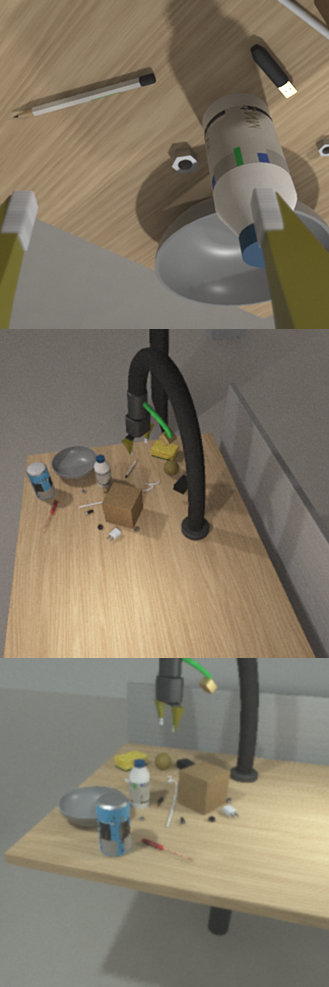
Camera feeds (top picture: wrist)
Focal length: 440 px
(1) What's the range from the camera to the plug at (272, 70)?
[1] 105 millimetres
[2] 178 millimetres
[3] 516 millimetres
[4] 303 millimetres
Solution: 4
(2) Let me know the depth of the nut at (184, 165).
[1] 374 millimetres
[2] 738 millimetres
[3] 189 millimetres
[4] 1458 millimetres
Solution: 1
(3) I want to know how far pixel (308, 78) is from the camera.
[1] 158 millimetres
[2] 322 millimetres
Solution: 2
